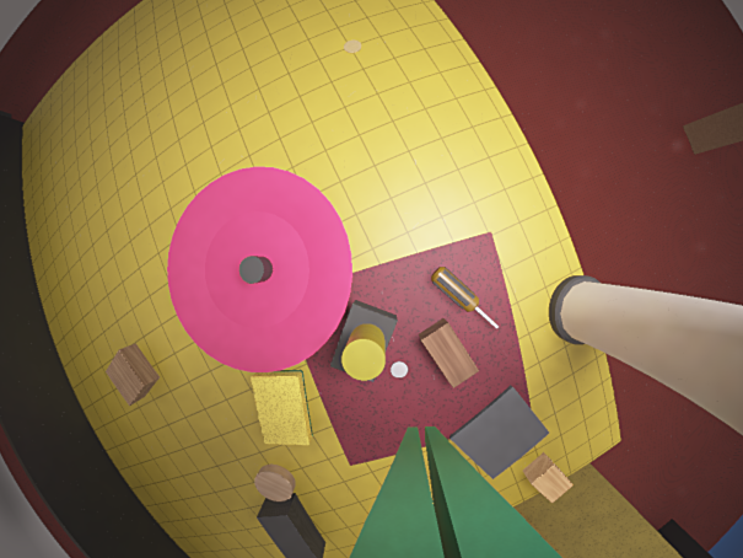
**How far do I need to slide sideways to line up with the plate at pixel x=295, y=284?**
12.4 centimetres to the left

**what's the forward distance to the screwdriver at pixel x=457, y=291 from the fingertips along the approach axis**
24.1 centimetres

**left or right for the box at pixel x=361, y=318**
Left

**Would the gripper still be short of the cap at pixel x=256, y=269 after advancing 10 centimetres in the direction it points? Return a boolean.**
True

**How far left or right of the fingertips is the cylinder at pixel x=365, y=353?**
3.4 centimetres to the left

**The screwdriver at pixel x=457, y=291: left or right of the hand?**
Right

